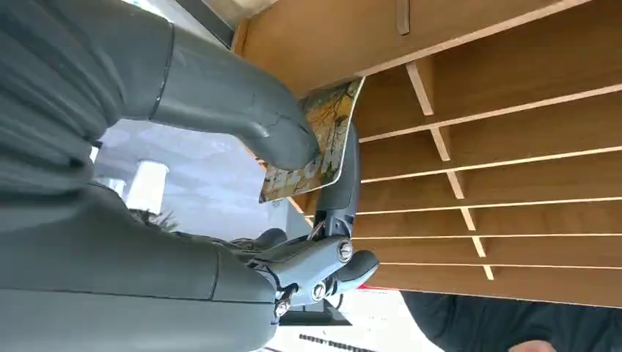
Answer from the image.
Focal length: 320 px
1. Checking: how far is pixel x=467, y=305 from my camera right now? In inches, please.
28.8 in
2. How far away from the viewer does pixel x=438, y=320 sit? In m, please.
0.736 m
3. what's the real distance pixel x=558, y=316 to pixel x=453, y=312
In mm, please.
230 mm
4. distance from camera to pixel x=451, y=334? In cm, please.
74.2 cm
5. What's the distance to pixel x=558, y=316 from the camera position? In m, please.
0.711 m
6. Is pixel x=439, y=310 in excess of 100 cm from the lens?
no
